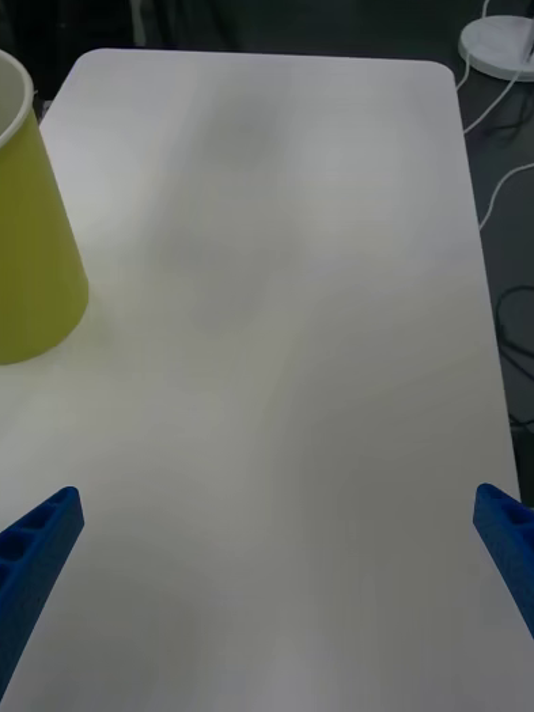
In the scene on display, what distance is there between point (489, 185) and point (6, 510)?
1860 mm

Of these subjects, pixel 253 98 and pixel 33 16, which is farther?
pixel 33 16

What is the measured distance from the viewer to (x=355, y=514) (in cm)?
45.4

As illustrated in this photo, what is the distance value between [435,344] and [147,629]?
0.37 meters

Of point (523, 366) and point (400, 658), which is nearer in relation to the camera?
point (400, 658)

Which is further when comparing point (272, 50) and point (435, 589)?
point (272, 50)

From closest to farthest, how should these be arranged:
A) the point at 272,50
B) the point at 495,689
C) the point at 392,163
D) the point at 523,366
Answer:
1. the point at 495,689
2. the point at 392,163
3. the point at 523,366
4. the point at 272,50

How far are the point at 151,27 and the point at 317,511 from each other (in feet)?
8.52

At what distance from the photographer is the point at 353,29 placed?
8.073 feet

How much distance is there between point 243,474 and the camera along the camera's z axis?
47.7 centimetres

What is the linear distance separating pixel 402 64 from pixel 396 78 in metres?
0.04

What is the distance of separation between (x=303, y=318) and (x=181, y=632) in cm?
31.6

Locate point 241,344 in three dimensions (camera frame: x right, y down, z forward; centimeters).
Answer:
(-2.6, -1.2, 55.4)

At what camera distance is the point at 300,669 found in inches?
15.46

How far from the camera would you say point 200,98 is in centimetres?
80.6

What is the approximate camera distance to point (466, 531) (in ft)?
1.45

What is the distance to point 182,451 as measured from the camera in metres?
0.49

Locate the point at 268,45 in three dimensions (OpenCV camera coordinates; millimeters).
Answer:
(6, -1417, 2406)

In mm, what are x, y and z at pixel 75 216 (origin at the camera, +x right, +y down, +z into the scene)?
(-238, -173, 667)

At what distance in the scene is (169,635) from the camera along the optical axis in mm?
408

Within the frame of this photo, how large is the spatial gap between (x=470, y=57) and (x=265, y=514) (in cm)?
240.1

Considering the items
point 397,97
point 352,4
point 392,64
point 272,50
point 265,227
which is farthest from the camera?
point 352,4

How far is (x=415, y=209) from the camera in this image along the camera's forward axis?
2.162ft
